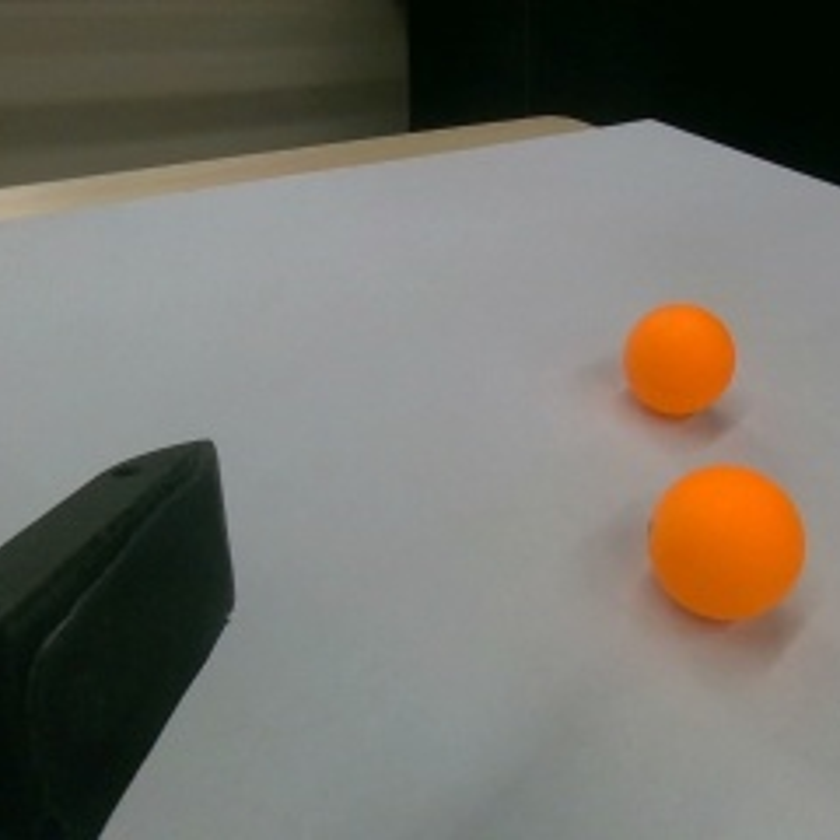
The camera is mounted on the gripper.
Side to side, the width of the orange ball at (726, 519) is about 38 millimetres.
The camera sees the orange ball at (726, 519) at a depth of 186 millimetres.
